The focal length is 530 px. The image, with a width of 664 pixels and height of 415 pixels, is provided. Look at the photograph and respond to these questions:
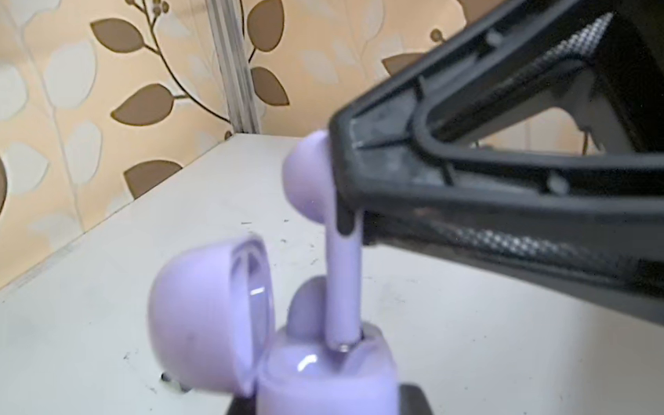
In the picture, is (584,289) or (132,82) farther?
(132,82)

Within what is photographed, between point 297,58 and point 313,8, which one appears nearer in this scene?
point 313,8

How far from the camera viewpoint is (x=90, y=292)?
54.3cm

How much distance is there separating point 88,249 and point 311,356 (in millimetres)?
609

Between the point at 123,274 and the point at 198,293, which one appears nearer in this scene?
the point at 198,293

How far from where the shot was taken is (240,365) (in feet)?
0.260

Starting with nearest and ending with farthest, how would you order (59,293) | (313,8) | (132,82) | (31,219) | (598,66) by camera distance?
(598,66)
(59,293)
(31,219)
(132,82)
(313,8)

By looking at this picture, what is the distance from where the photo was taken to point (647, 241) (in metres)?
0.075

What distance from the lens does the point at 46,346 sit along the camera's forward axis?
483mm

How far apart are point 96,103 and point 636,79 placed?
692 mm

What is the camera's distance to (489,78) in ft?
0.280

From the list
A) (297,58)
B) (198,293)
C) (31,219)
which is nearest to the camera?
(198,293)

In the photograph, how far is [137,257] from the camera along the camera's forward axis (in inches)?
22.89

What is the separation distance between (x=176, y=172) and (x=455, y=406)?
1.758 ft

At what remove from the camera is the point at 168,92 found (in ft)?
2.541

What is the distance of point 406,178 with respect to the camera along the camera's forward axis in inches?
3.14

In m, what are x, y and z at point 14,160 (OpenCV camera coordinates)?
(-0.364, -0.054, 0.599)

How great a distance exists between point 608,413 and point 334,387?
32.7 cm

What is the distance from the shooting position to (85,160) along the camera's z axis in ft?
2.215

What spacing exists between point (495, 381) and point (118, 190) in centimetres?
55.0

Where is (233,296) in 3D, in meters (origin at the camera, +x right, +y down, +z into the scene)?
(-0.015, 0.012, 0.081)

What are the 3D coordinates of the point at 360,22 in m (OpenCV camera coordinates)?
(0.041, -0.256, 0.739)

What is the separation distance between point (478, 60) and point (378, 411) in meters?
0.053
